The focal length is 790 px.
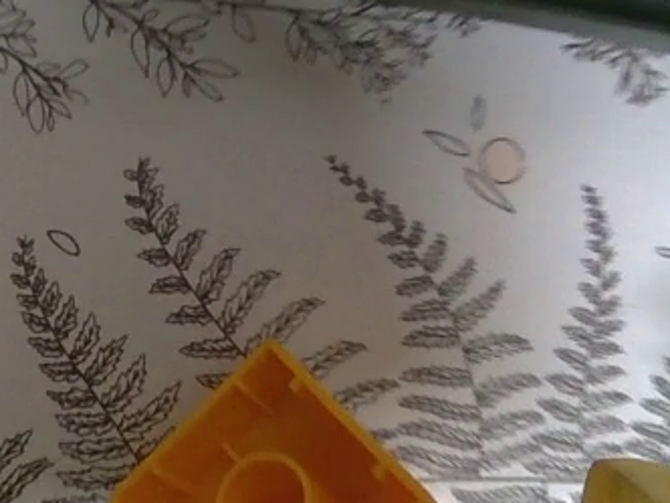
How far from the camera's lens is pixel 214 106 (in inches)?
4.43

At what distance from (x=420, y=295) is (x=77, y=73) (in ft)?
0.20

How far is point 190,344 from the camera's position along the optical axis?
11.5 cm

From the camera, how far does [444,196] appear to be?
0.12 meters

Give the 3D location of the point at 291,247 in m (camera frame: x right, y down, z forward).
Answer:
(-0.007, -0.001, 0.118)

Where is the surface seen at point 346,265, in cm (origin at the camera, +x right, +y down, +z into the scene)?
(0.1, 0.2, 12.1)

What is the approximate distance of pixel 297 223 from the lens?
118 mm

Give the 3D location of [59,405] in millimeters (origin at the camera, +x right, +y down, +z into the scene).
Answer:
(-39, 22, 110)

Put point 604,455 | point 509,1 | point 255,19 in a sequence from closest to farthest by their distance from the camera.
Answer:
point 509,1, point 255,19, point 604,455

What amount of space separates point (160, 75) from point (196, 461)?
5.4 cm

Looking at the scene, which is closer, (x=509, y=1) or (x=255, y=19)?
(x=509, y=1)

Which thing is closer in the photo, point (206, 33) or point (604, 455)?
point (206, 33)

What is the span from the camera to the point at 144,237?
11.1 centimetres

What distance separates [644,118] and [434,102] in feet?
0.12

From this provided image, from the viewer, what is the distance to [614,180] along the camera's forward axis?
133 millimetres

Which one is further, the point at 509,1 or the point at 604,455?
the point at 604,455

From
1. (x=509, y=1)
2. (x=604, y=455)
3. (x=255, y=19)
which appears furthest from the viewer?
(x=604, y=455)

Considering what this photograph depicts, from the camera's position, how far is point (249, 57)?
0.11m

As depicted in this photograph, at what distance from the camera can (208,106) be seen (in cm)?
11.2

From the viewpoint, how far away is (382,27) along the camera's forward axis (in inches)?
4.68

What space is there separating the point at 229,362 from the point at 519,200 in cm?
5.2

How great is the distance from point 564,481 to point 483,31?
7.4cm
